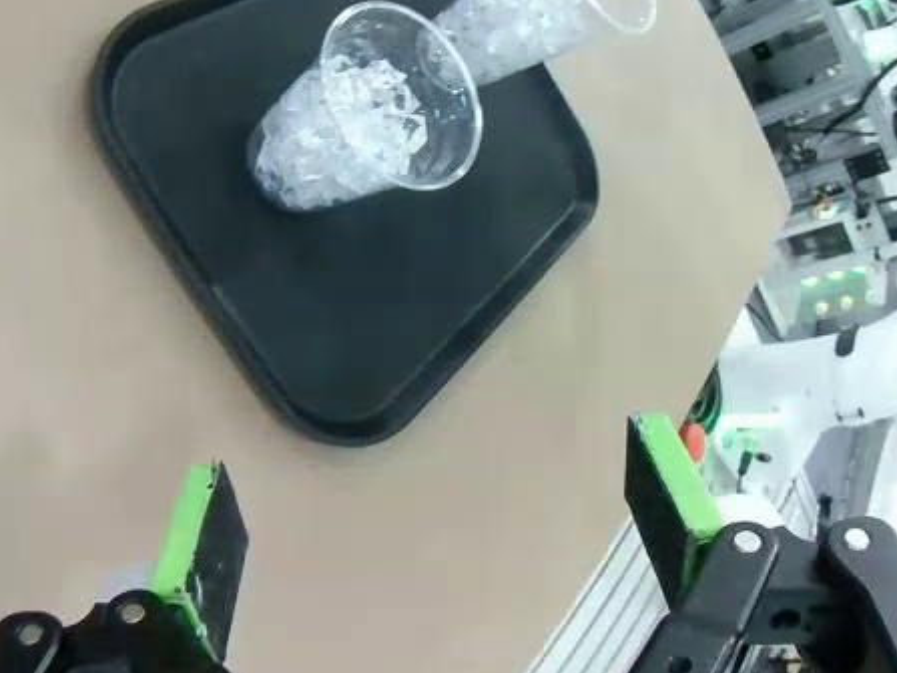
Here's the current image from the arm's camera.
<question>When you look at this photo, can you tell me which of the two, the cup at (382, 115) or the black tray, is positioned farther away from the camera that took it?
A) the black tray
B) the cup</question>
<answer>A</answer>
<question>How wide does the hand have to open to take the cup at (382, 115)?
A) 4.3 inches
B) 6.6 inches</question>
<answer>A</answer>
